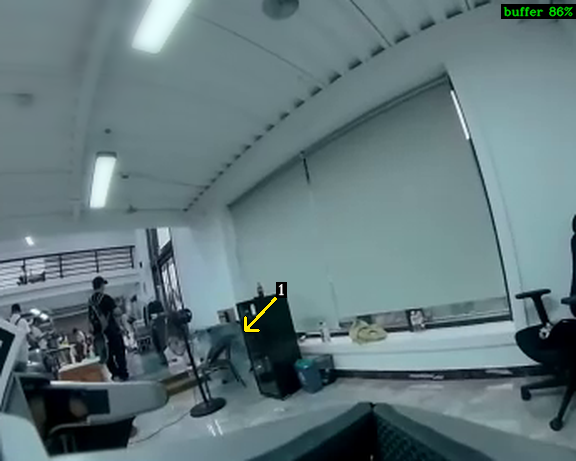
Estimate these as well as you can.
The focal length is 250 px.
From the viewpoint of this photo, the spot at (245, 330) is 2.6 meters away.
